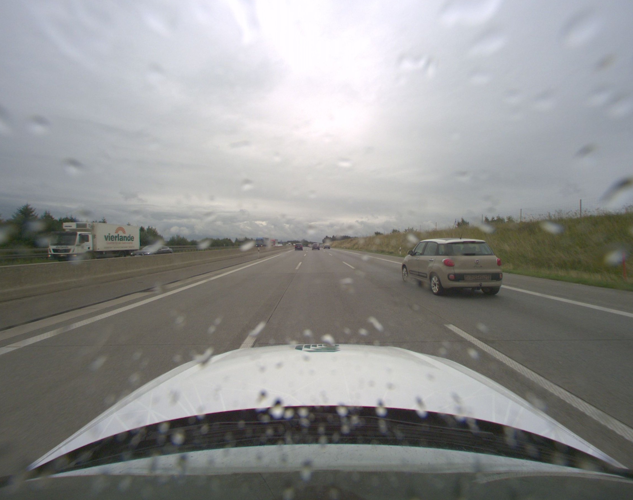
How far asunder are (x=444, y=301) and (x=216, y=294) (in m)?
6.53

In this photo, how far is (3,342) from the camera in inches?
170

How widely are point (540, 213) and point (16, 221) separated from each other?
84.9m

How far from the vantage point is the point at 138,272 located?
40.6 ft

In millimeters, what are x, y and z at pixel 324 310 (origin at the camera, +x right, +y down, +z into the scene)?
(171, 1349, 6125)

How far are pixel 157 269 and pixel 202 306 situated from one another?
903 cm

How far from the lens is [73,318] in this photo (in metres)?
5.70

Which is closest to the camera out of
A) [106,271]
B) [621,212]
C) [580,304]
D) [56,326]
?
[56,326]

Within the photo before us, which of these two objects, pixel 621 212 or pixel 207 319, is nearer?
pixel 207 319

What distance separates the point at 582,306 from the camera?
6.29 meters

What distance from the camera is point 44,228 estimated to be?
5656 centimetres

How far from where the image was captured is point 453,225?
33644 mm

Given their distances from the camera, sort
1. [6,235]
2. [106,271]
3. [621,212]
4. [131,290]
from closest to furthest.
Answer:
[131,290] < [106,271] < [621,212] < [6,235]

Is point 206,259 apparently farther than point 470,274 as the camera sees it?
Yes

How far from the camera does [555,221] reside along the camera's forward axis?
759 inches

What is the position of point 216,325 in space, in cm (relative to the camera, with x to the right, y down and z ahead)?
(-190, 141, 515)

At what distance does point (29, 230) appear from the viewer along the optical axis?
50.2 meters

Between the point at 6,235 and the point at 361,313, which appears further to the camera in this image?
the point at 6,235

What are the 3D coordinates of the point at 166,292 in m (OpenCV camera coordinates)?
(-4.84, 1.35, 8.68)

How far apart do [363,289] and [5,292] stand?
983cm

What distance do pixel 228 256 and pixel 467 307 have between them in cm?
2278

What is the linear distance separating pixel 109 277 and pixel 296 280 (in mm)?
7395

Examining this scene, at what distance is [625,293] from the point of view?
7.78 meters
